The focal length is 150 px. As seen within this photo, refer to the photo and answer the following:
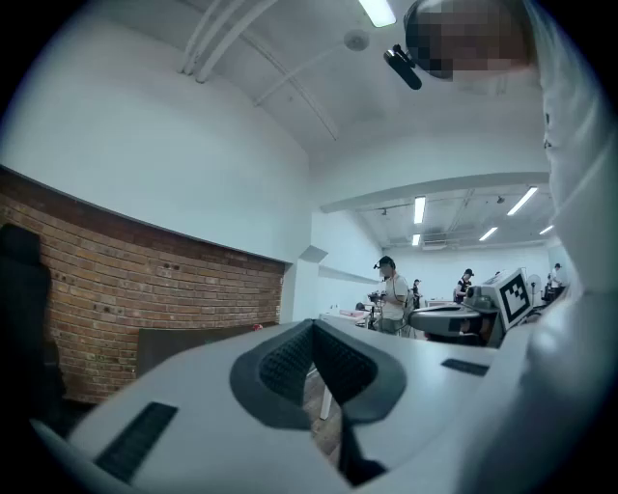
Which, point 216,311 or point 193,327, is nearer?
point 193,327

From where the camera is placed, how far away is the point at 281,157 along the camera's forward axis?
154.8 centimetres

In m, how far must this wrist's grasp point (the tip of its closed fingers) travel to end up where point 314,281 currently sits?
1.72

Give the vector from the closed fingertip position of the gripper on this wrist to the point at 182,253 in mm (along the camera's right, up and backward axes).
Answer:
(-914, 7, -734)

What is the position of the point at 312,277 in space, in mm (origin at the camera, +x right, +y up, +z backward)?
(37, -376, -1758)

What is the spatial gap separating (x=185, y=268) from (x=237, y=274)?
42.7cm

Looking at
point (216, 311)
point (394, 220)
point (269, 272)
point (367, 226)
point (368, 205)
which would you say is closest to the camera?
point (216, 311)

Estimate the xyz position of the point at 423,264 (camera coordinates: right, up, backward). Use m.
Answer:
(4.276, -0.679, -4.632)

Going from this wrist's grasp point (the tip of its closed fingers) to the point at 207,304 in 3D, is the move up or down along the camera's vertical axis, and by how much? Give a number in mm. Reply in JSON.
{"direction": "down", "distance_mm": 393}

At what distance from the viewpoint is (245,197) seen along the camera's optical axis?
3.804ft

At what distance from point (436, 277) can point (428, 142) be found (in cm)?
512.6

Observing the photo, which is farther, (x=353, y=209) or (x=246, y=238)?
(x=353, y=209)

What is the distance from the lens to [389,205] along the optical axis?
3.07 metres

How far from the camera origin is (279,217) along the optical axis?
1.47m

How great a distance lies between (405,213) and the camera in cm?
334.5

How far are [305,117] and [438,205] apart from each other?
345.6 centimetres

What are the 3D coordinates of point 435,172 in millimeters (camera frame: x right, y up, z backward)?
(1193, 705, -1025)

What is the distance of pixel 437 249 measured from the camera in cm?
447.2

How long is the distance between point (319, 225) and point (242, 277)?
998 mm

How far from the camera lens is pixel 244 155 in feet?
3.77

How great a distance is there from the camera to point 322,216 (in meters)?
1.76

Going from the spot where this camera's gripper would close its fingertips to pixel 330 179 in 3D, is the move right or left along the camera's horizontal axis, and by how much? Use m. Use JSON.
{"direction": "right", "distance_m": 0.259}

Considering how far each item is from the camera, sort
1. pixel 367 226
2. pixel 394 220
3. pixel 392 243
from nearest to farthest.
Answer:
pixel 394 220
pixel 367 226
pixel 392 243

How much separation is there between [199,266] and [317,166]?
6.136 feet

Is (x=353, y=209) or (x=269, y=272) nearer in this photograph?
(x=269, y=272)

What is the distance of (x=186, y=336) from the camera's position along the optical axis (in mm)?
694

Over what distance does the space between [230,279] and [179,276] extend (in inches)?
16.19
